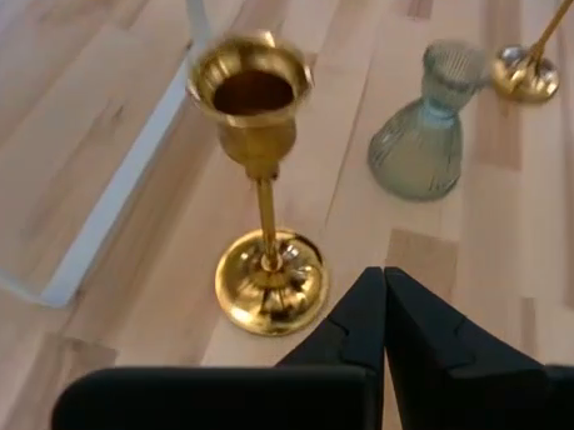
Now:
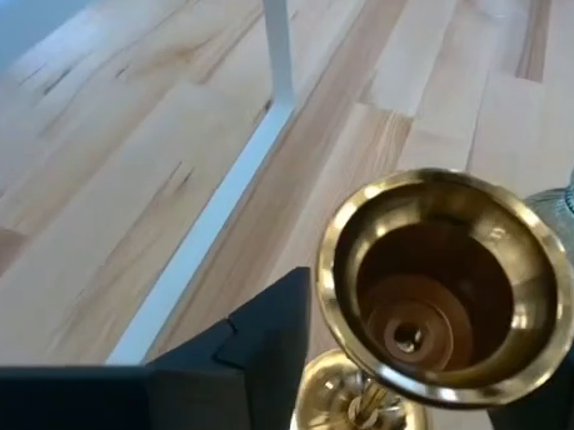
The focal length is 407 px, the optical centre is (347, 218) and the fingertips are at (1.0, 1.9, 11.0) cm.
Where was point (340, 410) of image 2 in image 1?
[256, 269]
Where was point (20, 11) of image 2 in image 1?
out of view
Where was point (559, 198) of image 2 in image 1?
[419, 104]
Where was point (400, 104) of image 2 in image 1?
[307, 42]
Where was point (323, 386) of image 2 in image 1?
[239, 259]
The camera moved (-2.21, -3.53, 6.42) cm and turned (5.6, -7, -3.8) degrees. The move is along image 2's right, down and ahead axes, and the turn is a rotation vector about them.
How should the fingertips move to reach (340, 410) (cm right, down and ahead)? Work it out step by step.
Same point in image 1: (256, 269)
Lens distortion: small
With the camera's turn undone = (256, 269) rotated by (-5.6, 7, 3.8) degrees = (302, 304)
Disparity in y = 304 - 410 = -106 px
Pixels from centre = 304 - 218 = 86 px
Depth = (focal length * move down - pixels from centre * move ahead) / disparity = (407 * (-3.53) - 86 * 6.42) / (-106) = (-1436.71 - 552.12) / (-106) = -1988.83 / (-106) = 18.8 cm
Right of the camera = (x - centre x) * depth / focal length = (340 - 347) * 18.8 / 407 = -0.3 cm
Down from the camera = (y - centre y) * depth / focal length = (410 - 218) * 18.8 / 407 = 8.9 cm
Offset = (right, down, depth) - fingertips = (-0.3, 8.9, 18.8) - (1.0, 1.9, 11.0) = (-1.3, 7.0, 7.8) cm
If I closed now, would that point be between the fingertips? no
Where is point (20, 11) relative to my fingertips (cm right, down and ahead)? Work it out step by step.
Same point in image 1: out of view, so can't triangulate
Depth ~ 9.4 cm
Right of the camera ~ -7.7 cm
Down from the camera ~ -4.9 cm
Offset = (right, down, depth) - fingertips = (-7.7, -4.9, 9.4) - (1.0, 1.9, 11.0) = (-8.7, -6.8, -1.6) cm
If I closed now, would that point be between the fingertips? no
